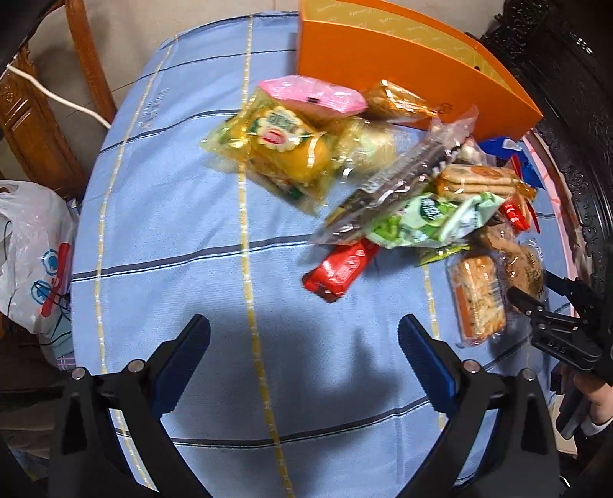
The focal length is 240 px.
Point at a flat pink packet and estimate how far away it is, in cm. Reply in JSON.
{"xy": [313, 96], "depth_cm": 14.3}
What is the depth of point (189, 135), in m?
0.208
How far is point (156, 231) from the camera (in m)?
0.180
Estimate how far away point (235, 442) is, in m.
0.141
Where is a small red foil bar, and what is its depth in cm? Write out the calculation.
Location: (340, 270)
Edges: (329, 254), (354, 281)
Span in pixels = sqrt((354 - 329)^2 + (281 - 254)^2) = 37 px
Physical span: about 2.8 cm
Distance from the camera = focal length * physical span / span in pixels = 240 * 2.8 / 37 = 18.2 cm
